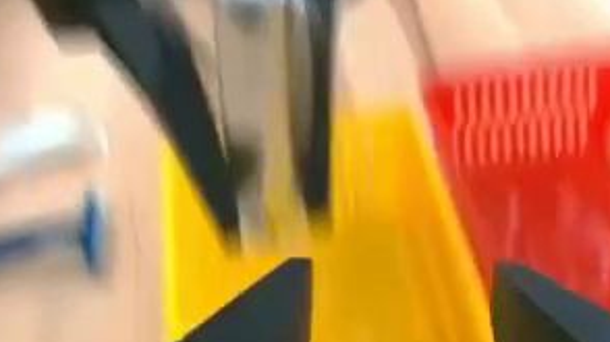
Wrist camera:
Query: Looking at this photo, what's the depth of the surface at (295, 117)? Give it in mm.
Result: 150 millimeters.
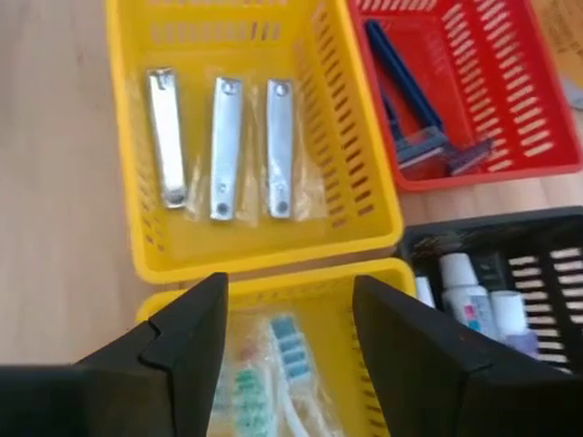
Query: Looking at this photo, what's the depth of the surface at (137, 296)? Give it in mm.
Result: 193 millimeters.
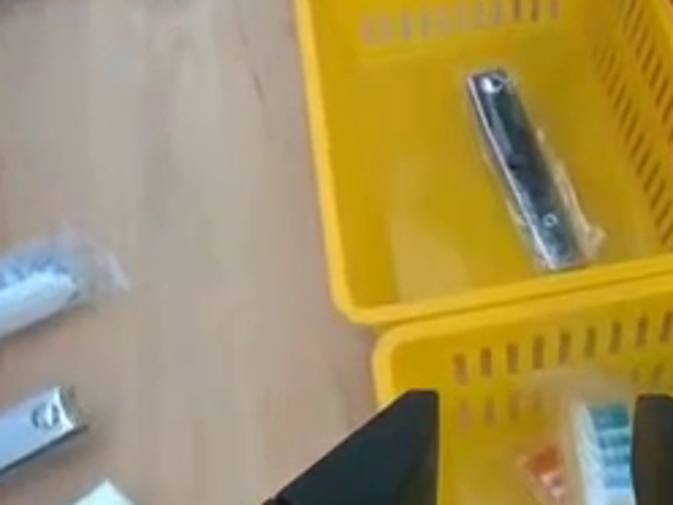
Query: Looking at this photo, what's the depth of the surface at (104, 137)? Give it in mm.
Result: 342 millimeters.
